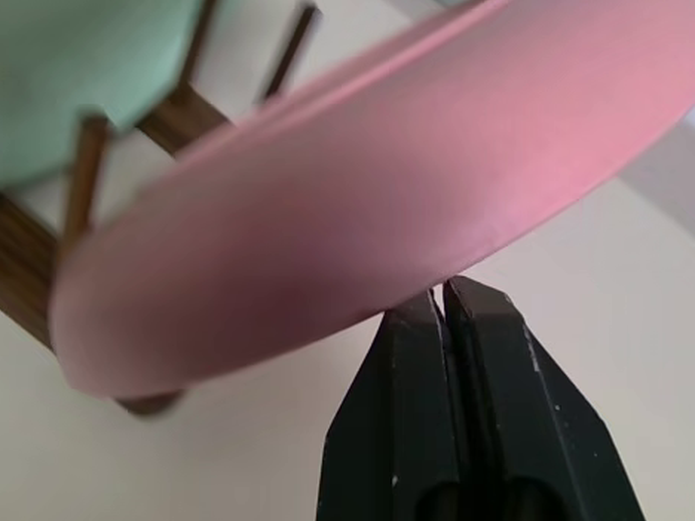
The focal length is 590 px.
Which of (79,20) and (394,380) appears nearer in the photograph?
(394,380)

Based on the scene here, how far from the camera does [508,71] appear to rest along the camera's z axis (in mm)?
78

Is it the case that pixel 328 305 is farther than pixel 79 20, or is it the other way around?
pixel 79 20

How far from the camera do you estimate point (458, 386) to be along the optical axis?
7.2 centimetres

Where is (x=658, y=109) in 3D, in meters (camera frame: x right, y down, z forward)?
(0.043, -0.021, 0.078)

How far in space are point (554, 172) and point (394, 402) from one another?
0.04 meters

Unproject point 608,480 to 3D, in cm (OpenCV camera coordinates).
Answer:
(2.7, 2.3, 5.8)

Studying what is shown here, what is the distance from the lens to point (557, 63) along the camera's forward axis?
0.257 feet

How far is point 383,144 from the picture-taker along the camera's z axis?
7.4cm

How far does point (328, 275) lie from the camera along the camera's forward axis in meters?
0.07

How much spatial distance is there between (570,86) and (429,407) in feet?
0.15

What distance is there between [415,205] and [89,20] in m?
0.18

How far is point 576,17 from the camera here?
8.2 cm

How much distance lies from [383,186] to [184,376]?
4.0 cm

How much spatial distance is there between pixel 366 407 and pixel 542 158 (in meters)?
0.04

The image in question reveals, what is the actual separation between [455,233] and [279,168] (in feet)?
0.08

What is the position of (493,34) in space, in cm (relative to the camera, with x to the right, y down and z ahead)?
(2.1, -3.2, 8.3)

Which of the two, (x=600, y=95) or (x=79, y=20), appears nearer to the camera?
(x=600, y=95)

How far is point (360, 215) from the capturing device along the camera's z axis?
7.2cm

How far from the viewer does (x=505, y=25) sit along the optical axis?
0.275ft

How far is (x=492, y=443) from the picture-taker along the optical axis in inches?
2.36
